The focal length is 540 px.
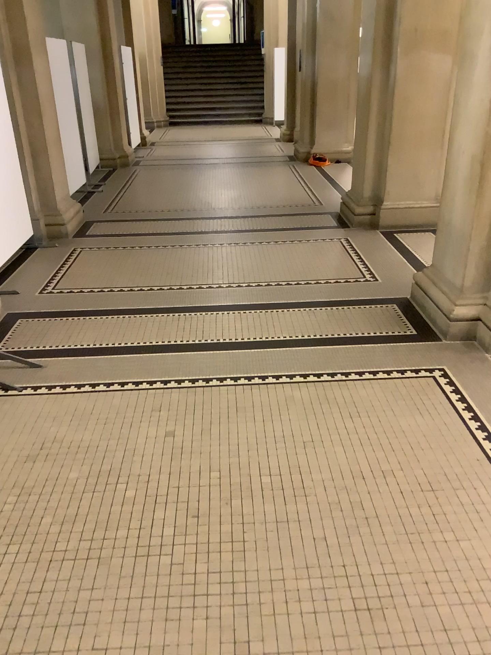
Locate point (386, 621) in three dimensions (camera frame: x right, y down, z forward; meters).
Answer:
(0.45, 0.96, 1.74)

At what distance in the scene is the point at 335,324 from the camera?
3730 millimetres

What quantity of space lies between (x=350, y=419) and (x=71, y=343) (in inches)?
75.1

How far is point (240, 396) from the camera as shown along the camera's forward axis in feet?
9.73

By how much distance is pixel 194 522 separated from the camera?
214 centimetres

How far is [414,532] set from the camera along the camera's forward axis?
2.07 metres

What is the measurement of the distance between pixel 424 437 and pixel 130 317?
7.36 feet

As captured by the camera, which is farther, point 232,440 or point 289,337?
point 289,337

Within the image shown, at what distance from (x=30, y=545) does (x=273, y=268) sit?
3134mm

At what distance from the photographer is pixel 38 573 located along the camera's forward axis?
195 cm

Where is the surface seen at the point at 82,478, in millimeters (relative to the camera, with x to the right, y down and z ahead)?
(-712, 692, 2387)

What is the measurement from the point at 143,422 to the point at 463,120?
8.39 ft

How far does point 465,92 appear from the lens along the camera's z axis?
3.23 metres

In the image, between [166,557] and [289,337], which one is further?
[289,337]

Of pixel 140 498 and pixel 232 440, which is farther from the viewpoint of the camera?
pixel 232 440

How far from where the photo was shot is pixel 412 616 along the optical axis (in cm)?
176

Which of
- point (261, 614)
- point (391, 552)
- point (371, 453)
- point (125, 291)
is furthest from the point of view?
point (125, 291)

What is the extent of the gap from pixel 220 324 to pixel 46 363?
1160 mm

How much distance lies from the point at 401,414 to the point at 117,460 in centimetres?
141

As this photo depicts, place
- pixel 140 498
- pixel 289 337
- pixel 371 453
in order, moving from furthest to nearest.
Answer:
1. pixel 289 337
2. pixel 371 453
3. pixel 140 498

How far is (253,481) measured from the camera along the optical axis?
2.35 meters

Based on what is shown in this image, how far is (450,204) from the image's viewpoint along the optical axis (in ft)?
11.5

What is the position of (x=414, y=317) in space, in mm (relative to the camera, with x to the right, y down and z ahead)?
(1190, -21, 3818)
